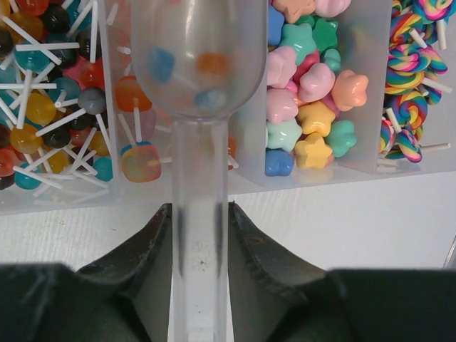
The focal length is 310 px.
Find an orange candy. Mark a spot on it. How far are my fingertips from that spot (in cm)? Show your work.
Where the fingertips would meet: pixel (201, 210), depth ≈ 14.9 cm
Orange candy: pixel (131, 99), depth ≈ 17.0 cm
Forward = object depth - fingertip depth = 17.0 - 14.9 = 2.1 cm
Right of the fingertips ≈ -3.9 cm
Down from the fingertips ≈ -5.9 cm
Total distance = √(forward² + right² + down²) = √(2.1² + (-3.9)² + (-5.9)²) = 7.4 cm
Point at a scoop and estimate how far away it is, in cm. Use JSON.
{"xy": [198, 37], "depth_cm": 11.4}
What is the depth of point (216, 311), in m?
0.128
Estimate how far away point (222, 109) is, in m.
0.124
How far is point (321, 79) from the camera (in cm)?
18.0
